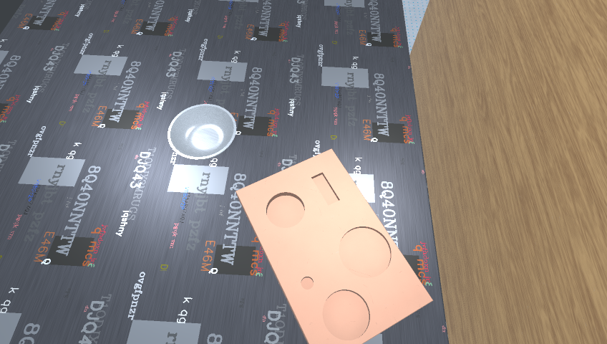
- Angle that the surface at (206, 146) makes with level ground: 0°
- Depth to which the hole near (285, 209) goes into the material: 0.9 cm
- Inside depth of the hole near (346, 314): 0.5 cm
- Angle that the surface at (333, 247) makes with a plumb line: 90°
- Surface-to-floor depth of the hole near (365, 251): 0.4 cm
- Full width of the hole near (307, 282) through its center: 1.2 cm
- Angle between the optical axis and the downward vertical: 29°
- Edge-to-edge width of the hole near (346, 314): 4.5 cm
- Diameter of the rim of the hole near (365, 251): 5.4 cm
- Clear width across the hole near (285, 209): 4.2 cm
